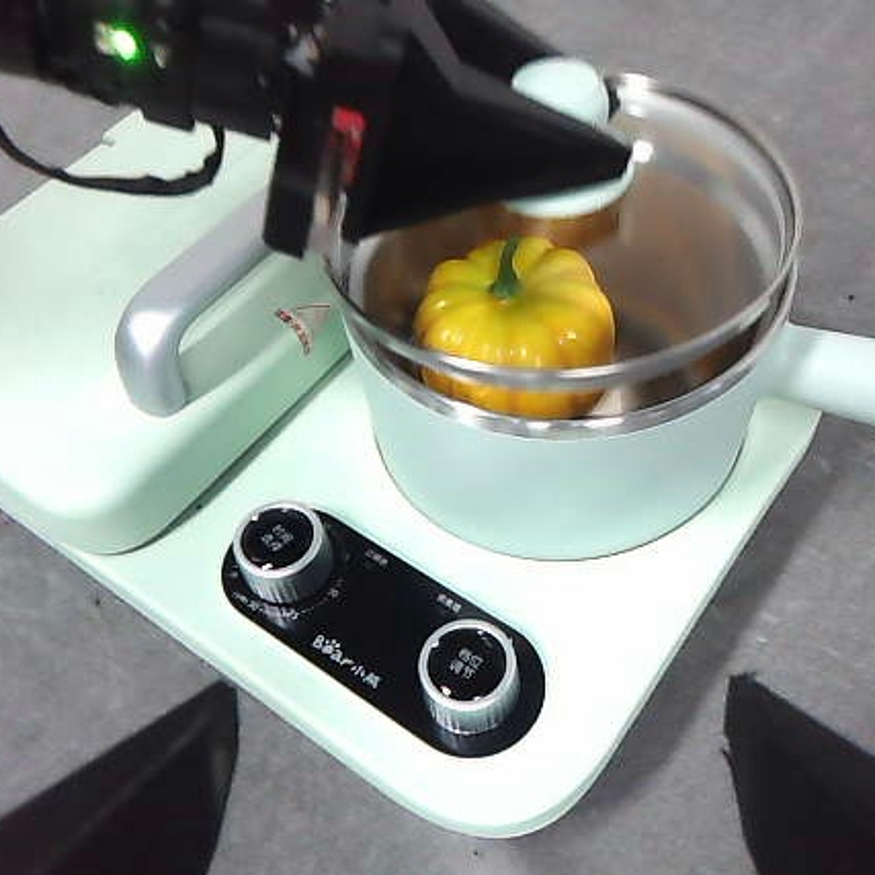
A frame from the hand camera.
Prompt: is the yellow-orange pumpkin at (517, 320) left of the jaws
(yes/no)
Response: No.

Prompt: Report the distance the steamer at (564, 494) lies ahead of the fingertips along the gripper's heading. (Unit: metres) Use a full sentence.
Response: The forward distance from the fingertips along the tool axis to the steamer at (564, 494) is 0.184 metres.

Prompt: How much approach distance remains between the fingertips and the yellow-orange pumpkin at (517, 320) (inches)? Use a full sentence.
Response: The along-axis distance from the fingertips to the yellow-orange pumpkin at (517, 320) works out to 9.6 inches.

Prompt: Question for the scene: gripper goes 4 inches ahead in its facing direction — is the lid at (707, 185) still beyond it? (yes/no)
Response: Yes.

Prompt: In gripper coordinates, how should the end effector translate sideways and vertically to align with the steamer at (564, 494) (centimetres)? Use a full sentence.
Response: The sideways and vertical offset from the gripper's axis to the steamer at (564, 494) is 2.9 centimetres right and 4.2 centimetres down.

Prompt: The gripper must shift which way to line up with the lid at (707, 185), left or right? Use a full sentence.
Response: The lateral correction needed for the lid at (707, 185) is to the right.

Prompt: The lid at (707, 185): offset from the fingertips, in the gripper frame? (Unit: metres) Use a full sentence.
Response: The TCP reaches the lid at (707, 185) after a tool-frame translation of 0.082 metres right, 0.054 metres up and 0.245 metres forward.

